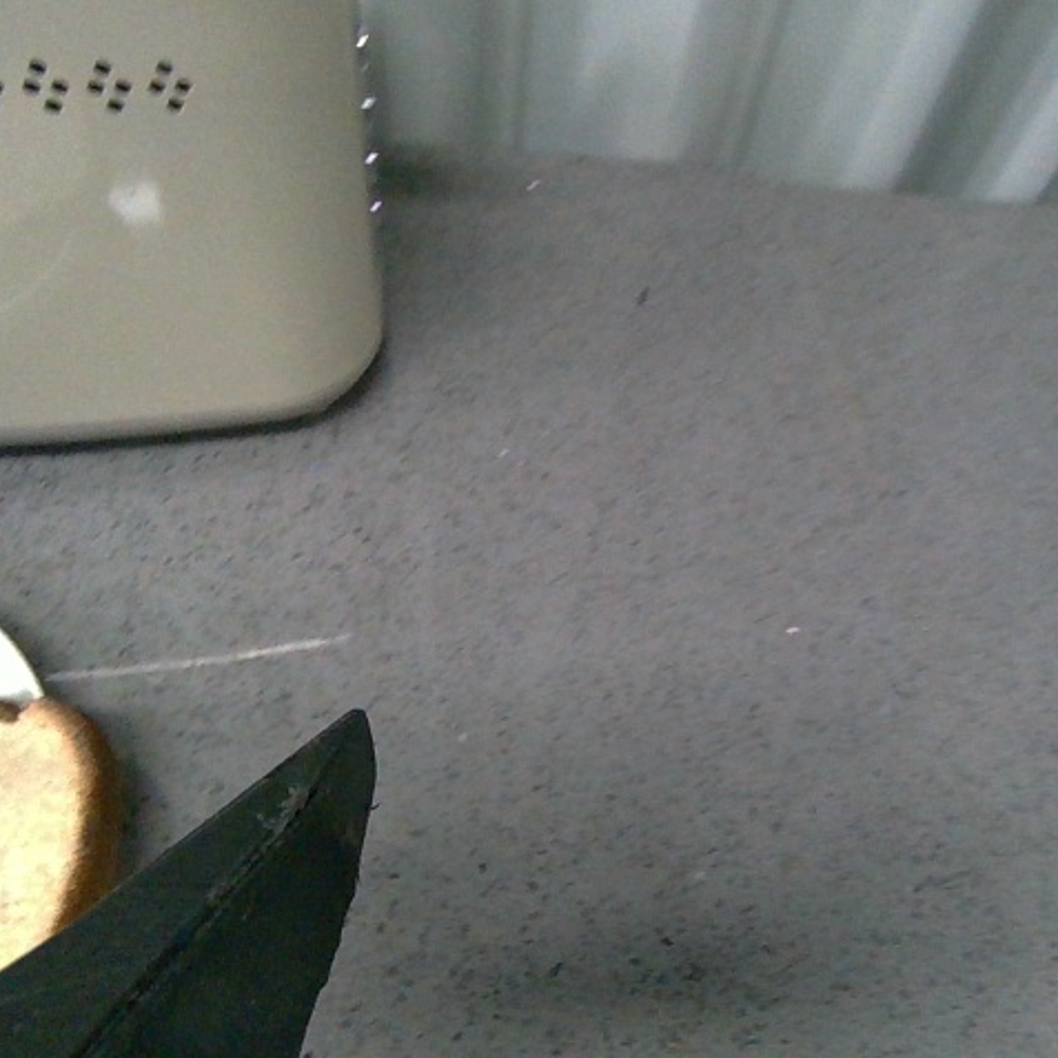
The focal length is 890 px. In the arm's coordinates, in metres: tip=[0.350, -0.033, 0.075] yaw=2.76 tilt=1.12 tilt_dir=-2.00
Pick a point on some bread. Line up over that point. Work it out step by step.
Bread: pixel (29, 786)
Where the gripper would land: (595, 974)
Error right in the image ≈ -0.154 m
Error up in the image ≈ 0.035 m
Image right, in the arm's axes = (cos(yaw), sin(yaw)) = (cos(2.76), sin(2.76)) = (-0.928, 0.372)
Image up, in the arm's axes = (-sin(yaw), cos(yaw)) = (-0.372, -0.928)
Move = error right × image right + error up × image up = -0.154 × (-0.928, 0.372) + 0.035 × (-0.372, -0.928) = (0.130, -0.090) m
New position = tip + move = (0.350, -0.033) + (0.130, -0.090) = (0.480, -0.123) m
Length of the move = √(0.130² + (-0.090)²) = 0.158 m
Lined up before the move (within 0.02 m)? 0.158 ≥ 0.02, so no
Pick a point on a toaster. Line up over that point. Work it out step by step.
Toaster: pixel (103, 327)
Where the gripper would land: (595, 974)
Error right in the image ≈ -0.164 m
Error up in the image ≈ 0.162 m
Image right, in the arm's axes = (cos(yaw), sin(yaw)) = (cos(2.76), sin(2.76)) = (-0.928, 0.372)
Image up, in the arm's axes = (-sin(yaw), cos(yaw)) = (-0.372, -0.928)
Move = error right × image right + error up × image up = -0.164 × (-0.928, 0.372) + 0.162 × (-0.372, -0.928) = (0.092, -0.211) m
New position = tip + move = (0.350, -0.033) + (0.092, -0.211) = (0.442, -0.244) m
Length of the move = √(0.092² + (-0.211)²) = 0.230 m
Lined up before the move (within 0.02 m)? 0.230 ≥ 0.02, so no
